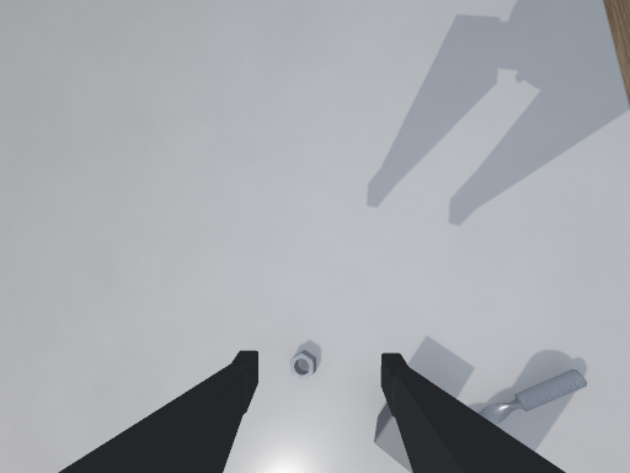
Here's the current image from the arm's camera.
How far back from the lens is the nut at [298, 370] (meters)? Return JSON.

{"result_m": 0.217}

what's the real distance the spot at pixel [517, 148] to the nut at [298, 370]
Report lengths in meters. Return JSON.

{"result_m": 0.206}

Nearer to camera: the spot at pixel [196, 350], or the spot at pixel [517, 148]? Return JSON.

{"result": "spot at pixel [517, 148]"}

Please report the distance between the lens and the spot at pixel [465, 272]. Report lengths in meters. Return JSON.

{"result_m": 0.199}

